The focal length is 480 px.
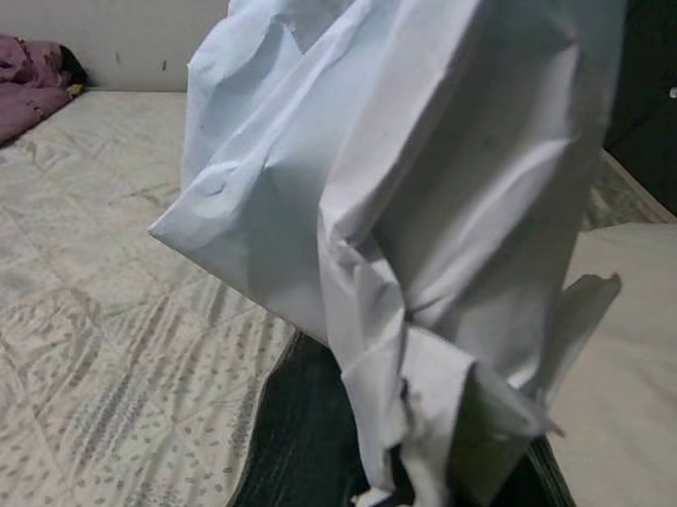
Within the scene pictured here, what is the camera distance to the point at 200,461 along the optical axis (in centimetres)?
44.2

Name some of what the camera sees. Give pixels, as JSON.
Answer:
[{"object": "crumpled paper", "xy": [407, 212]}]

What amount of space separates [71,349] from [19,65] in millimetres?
934

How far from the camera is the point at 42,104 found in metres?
1.096

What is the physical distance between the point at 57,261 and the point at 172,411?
1.106 feet

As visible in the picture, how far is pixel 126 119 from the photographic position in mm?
1094

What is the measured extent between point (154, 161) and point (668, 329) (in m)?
0.855

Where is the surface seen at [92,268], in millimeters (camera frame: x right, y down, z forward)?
(-340, 21, 666)

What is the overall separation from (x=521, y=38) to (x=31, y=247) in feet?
2.624

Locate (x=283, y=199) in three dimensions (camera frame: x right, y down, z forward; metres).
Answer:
(-0.008, -0.008, 0.069)

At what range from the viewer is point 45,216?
775 mm

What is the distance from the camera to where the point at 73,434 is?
462 millimetres

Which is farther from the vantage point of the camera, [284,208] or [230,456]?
[230,456]

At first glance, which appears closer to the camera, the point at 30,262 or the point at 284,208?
the point at 284,208

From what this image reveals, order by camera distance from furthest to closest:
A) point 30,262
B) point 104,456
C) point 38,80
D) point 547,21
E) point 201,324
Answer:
point 38,80 > point 30,262 > point 201,324 > point 104,456 > point 547,21

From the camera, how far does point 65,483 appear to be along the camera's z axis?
0.424 meters

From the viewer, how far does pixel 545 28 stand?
64 millimetres

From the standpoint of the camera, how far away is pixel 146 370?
1.725 feet
